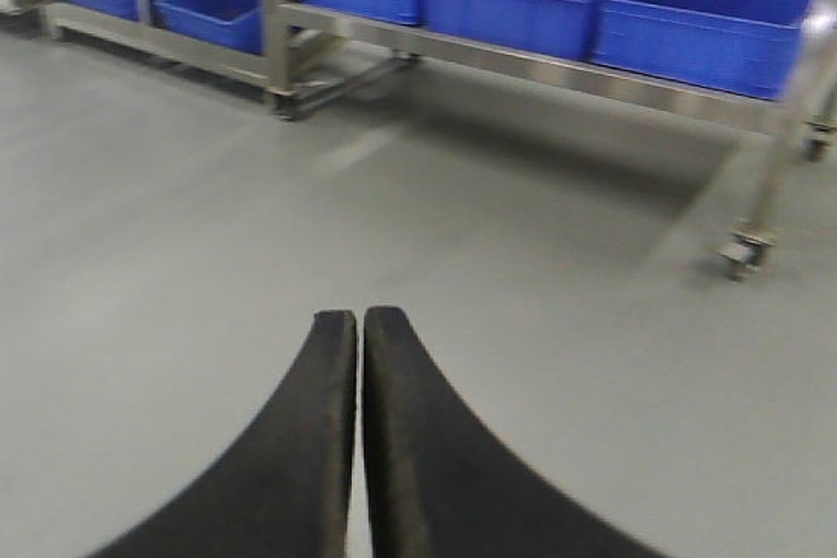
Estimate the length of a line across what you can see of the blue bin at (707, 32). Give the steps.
Actual size ~ 40.5 cm
Edge pixels: (602, 16), (799, 47)
Apparent size = sqrt((799 - 602)**2 + (47 - 16)**2) = 199 px
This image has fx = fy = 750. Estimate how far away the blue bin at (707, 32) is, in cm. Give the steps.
Depth = focal length * actual size / apparent size = 750 * 40.5 / 199 = 152.6 cm
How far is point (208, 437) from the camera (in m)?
1.283
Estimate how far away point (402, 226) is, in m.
1.874
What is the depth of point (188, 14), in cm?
262.7
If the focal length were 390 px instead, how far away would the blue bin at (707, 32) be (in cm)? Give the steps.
Depth = focal length * actual size / apparent size = 390 * 40.5 / 199 = 79.4 cm
